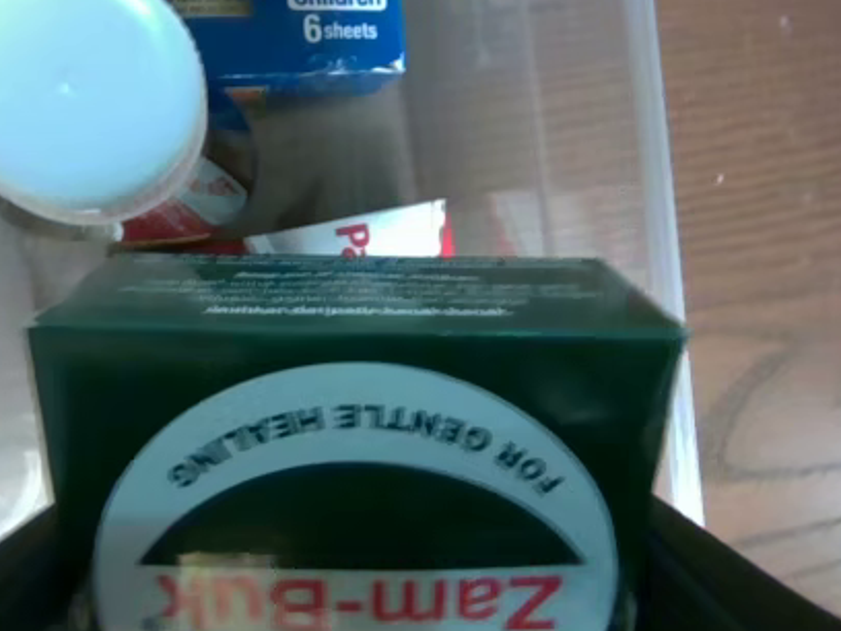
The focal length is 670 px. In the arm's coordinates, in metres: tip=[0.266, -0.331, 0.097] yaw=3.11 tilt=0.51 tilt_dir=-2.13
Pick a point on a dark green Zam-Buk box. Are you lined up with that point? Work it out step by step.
Dark green Zam-Buk box: at (357, 432)
Spot straight below the gripper: (330, 508)
Error right in the image ~ -0.006 m, ignoring height (the point only appears right of the landing spot because of the viewpoint)
Error up in the image ~ 0.019 m
Image right, in the arm's axes = (cos(yaw), sin(yaw)) = (cos(3.11), sin(3.11)) = (-1.000, 0.032)
Image up, in the arm's axes = (-sin(yaw), cos(yaw)) = (-0.032, -1.000)
Move = error right * image right + error up * image up = -0.006 * (-1.000, 0.032) + 0.019 * (-0.032, -1.000) = (0.005, -0.019) m
Goal = tip + move = (0.266, -0.331) + (0.005, -0.019) = (0.271, -0.350) m
Distance to move = sqrt(0.005**2 + (-0.019)**2) = 0.01965 m
Lined up (within 0.02 m)? 0.01965 < 0.02, so yes
